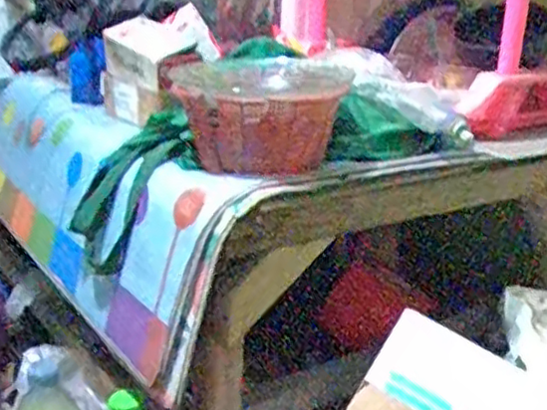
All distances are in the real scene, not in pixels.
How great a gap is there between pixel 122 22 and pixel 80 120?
0.191 meters

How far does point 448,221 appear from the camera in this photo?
0.925 meters

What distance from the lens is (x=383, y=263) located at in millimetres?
883

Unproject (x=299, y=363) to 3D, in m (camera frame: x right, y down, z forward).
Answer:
(0.033, 0.203, 0.865)

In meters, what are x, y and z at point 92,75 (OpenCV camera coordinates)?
(-0.286, -0.206, 1.084)

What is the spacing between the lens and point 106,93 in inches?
40.21

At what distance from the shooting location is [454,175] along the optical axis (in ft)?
2.894

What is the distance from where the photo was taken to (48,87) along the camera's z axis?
3.841 ft

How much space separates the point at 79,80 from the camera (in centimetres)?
105.6

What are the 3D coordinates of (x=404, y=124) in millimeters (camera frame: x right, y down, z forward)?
(160, -98, 825)

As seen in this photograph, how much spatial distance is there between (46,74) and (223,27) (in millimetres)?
322

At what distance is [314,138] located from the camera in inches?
28.91

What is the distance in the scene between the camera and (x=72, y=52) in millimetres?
1018

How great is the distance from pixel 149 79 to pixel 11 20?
0.329 metres

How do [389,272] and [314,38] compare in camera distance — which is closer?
[389,272]

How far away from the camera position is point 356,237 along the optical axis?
826mm

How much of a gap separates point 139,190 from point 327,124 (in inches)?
9.72

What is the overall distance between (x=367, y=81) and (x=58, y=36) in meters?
0.667

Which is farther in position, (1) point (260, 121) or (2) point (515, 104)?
(2) point (515, 104)

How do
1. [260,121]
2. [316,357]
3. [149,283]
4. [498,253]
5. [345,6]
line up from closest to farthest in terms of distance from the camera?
1. [260,121]
2. [149,283]
3. [316,357]
4. [498,253]
5. [345,6]

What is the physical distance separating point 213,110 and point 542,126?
0.530 metres

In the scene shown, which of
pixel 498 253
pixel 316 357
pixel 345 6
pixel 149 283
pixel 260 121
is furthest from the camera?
pixel 345 6

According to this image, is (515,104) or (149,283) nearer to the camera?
(149,283)
